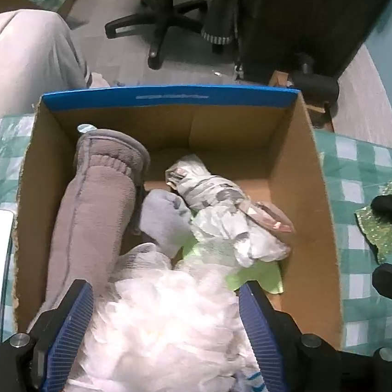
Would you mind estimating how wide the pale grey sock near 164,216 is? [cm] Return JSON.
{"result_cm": 5.1}
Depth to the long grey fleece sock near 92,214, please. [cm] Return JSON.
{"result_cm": 19.1}
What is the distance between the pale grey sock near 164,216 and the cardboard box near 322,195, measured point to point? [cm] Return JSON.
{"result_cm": 12.4}
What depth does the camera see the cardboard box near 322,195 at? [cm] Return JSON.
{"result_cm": 18.0}
